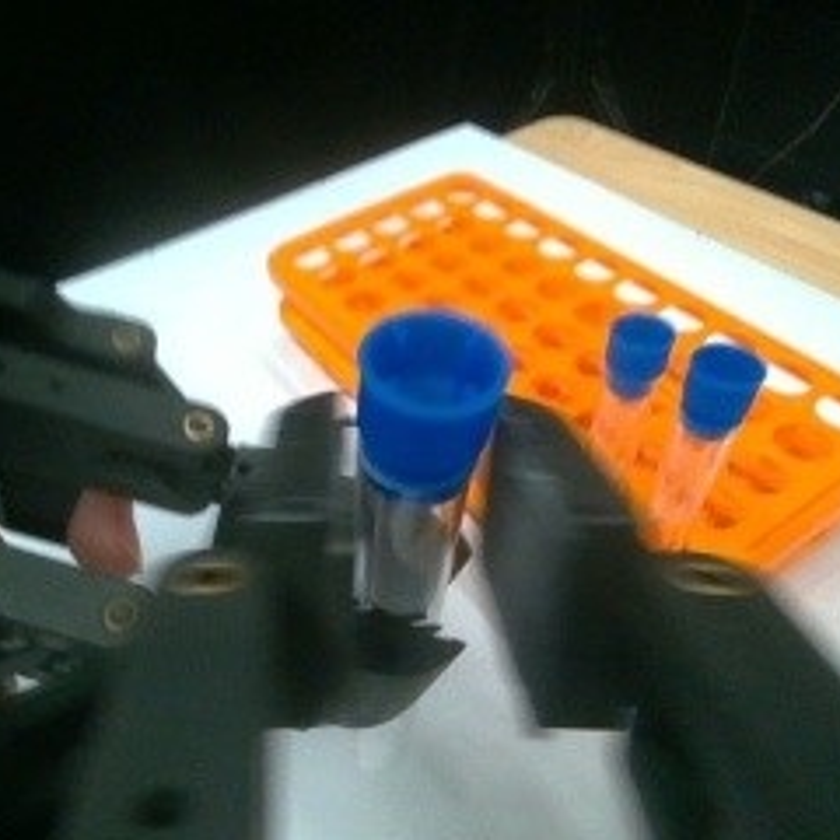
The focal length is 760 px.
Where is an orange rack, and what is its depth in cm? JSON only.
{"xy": [449, 246], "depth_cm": 34.9}
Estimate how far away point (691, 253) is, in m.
0.408
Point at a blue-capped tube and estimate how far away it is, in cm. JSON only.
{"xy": [467, 369], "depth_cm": 7.3}
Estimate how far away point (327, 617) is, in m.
0.077
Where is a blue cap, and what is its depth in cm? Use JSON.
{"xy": [729, 372], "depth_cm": 17.1}
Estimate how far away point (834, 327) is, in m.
0.355
